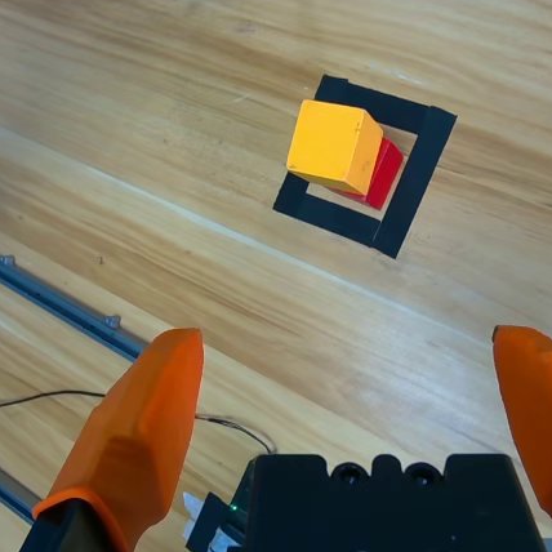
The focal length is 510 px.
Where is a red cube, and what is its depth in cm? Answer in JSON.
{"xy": [390, 157], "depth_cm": 32.3}
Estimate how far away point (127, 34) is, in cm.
41.9
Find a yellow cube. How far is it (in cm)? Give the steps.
Position in the image: (335, 143)
Opposite edges: (294, 135), (376, 155)
Span in the image = √((376 − 294)² + (155 − 135)²) = 84 px
Actual span ≈ 4.9 cm
Distance from the camera = focal length × actual span ÷ span in the image = 510 × 4.9 ÷ 84 = 29.8 cm
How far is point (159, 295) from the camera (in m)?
0.42
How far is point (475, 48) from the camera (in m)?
0.33
